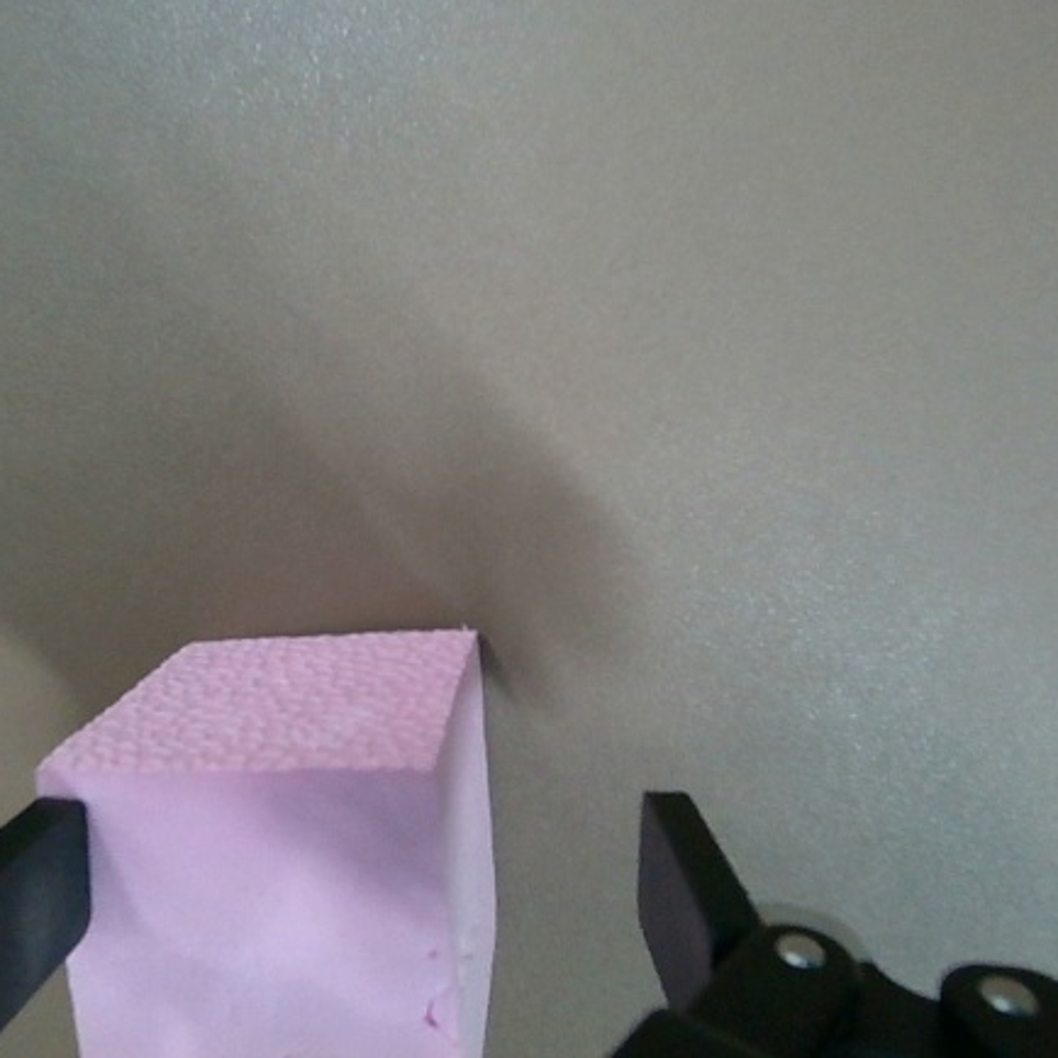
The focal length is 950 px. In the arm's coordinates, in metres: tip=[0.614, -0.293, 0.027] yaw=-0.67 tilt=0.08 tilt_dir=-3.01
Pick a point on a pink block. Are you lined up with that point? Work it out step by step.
Pink block: at (284, 791)
Where the gripper would land: (365, 840)
Offset right in the image ≈ -0.008 m
Offset up in the image ≈ 0.023 m
Image right, in the arm's axes = (cos(yaw), sin(yaw)) = (cos(-0.67), sin(-0.67)) = (0.784, -0.621)
Image up, in the arm's axes = (-sin(yaw), cos(yaw)) = (0.621, 0.784)
Move = offset right × image right + offset up × image up = -0.008 × (0.784, -0.621) + 0.023 × (0.621, 0.784) = (0.008, 0.023) m
New position = tip + move = (0.614, -0.293) + (0.008, 0.023) = (0.622, -0.270) m
Length of the move = √(0.008² + 0.023²) = 0.024 m
Lined up (within 0.02 m)? 0.024 ≥ 0.02, so no
